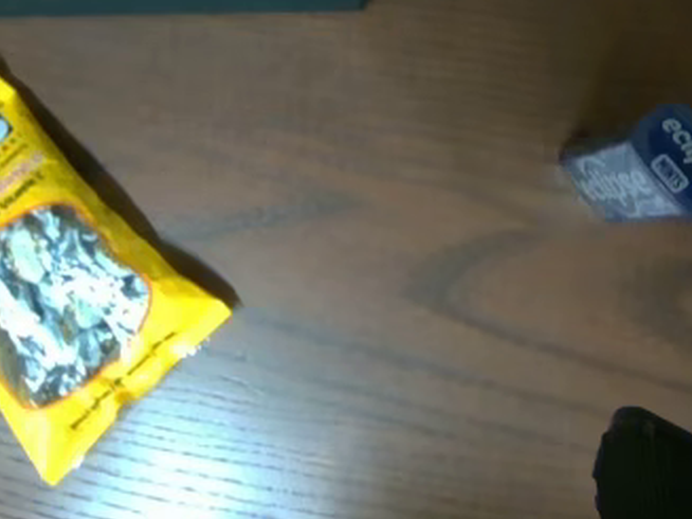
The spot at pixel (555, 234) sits 0.315 metres from the camera.
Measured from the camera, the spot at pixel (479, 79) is 0.311 metres away.
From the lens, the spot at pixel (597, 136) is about 0.313 metres away.
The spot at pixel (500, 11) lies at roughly 0.310 metres from the camera.
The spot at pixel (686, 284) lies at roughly 0.316 metres from the camera.
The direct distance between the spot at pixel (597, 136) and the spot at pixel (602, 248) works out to 0.049 metres.
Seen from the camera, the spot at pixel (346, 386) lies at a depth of 0.318 metres.
